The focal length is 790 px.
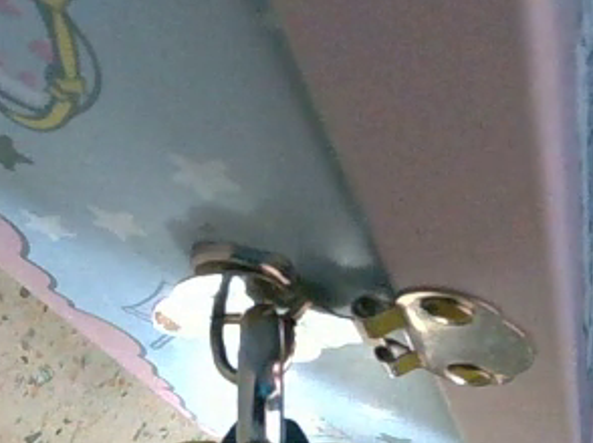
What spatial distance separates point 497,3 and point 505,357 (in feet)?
0.161

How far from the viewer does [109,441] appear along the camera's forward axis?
0.181 meters

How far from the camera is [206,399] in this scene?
0.151 metres

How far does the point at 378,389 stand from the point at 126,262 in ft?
0.133

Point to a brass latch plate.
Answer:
(446, 331)

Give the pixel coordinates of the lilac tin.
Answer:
(13, 23)

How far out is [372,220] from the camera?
0.229 ft

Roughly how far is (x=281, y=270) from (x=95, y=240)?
0.097 ft

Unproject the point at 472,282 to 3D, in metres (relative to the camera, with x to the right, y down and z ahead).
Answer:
(0.016, 0.006, 0.074)

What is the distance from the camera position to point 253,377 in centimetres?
8.1

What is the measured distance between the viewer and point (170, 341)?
0.125 meters

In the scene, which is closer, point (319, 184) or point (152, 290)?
point (319, 184)

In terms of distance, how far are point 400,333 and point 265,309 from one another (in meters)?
0.015

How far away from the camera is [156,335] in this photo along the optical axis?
124mm

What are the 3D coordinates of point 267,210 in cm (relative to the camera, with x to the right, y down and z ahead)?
(-0.3, -0.1, 7.5)

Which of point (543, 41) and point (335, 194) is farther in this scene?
point (335, 194)

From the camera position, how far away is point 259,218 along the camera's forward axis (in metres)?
0.077

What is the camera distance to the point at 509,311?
77mm

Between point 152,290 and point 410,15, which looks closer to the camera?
point 410,15
